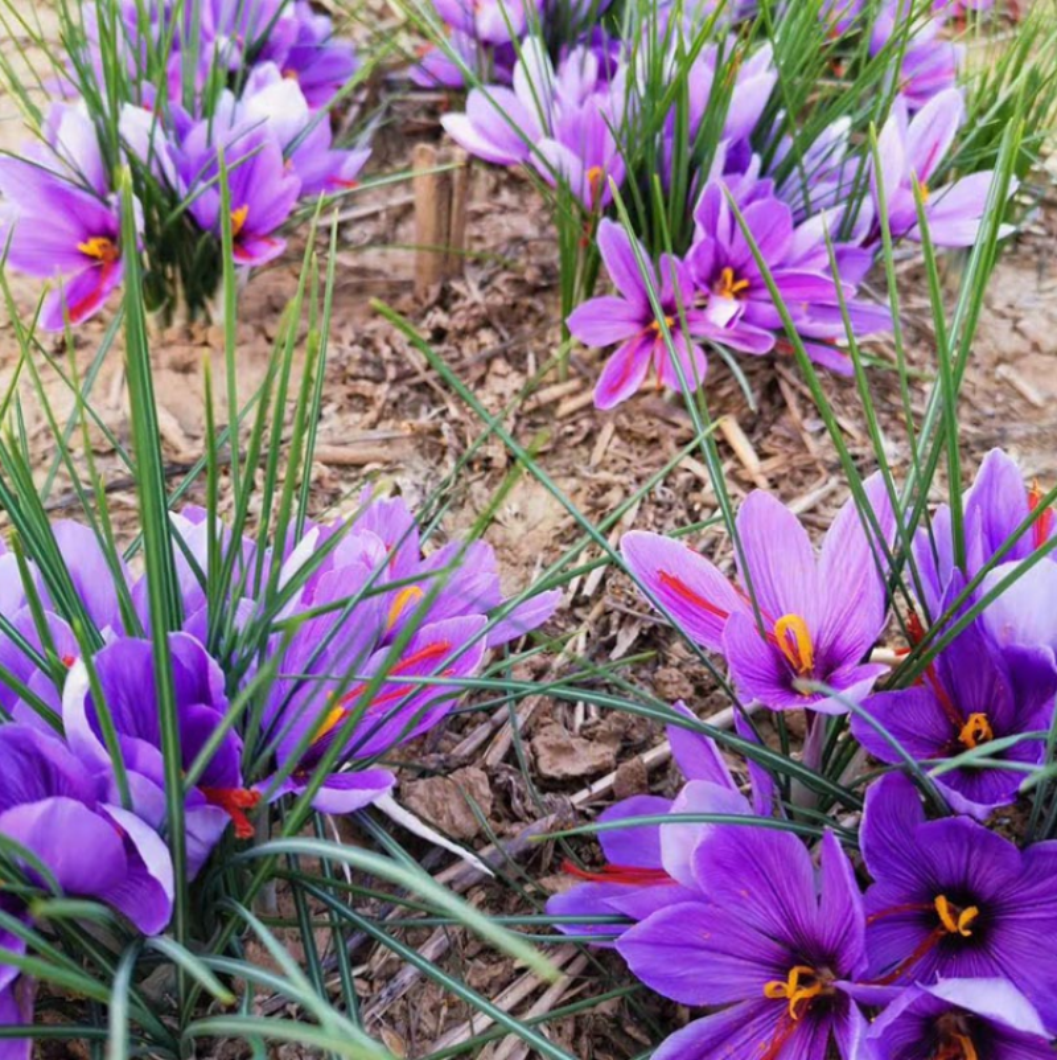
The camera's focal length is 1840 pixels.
Q1. Does the camera see the wooden stick in soil at x=431, y=221 from a shorter distance than the red stigma at x=619, y=874? Write 1 for yes and 0 for no.
A1. 0

Q2. Give the depth of the yellow stamen at x=796, y=643 relative to the camera. In cm, please. Answer in a sentence.
A2. That's 42.4 centimeters.

Q3. Is the saffron crocus bloom at x=785, y=596 at less than 65 centimeters from the camera? Write 1 for yes and 0 for no.
A3. 1

Q4. Is the point at x=706, y=81 more remote from the camera than the point at x=431, y=661? Write 1 for yes and 0 for no.
A4. 1

Q5. I need to know which of the point at x=175, y=305 and the point at x=377, y=95 is farther from the camera. Tell me briefly.
A5. Farther: the point at x=377, y=95

Q6. Estimate, in the real 3D scene, the distance from the saffron crocus bloom at x=785, y=596 to the point at x=431, y=661. In cm, please. Tell me briefly.
A6. Estimated: 8.5 centimeters.

Q7. Any idea how far the wooden stick in soil at x=431, y=221 is from the red stigma at x=619, y=874 (cm)? Tell me briefly.
A7. Just about 30.0 centimeters.

